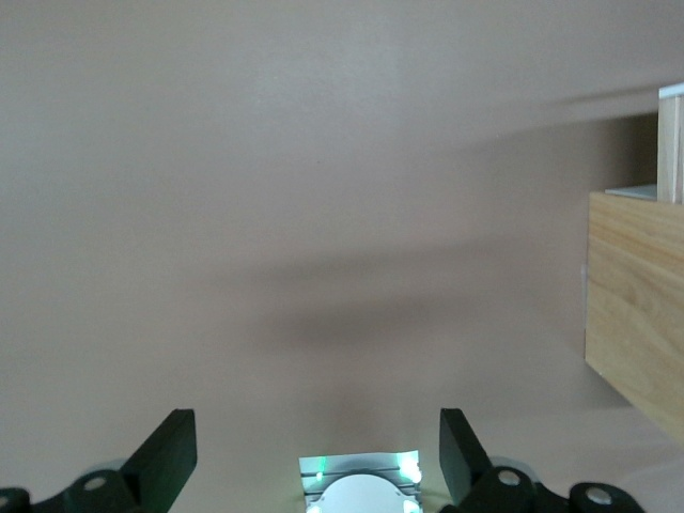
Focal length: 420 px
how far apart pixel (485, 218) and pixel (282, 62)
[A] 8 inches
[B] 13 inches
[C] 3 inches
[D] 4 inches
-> B
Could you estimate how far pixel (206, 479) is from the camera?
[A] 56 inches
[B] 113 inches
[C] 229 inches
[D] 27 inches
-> D
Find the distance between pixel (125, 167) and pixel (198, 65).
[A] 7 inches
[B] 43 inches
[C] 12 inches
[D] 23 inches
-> A
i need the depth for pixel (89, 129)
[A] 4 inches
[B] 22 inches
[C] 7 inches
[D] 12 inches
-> B
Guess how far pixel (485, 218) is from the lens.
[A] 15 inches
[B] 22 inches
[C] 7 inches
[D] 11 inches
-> B
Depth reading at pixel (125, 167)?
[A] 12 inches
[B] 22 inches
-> B
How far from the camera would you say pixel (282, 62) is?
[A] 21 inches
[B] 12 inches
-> A
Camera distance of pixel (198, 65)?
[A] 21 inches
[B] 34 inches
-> A
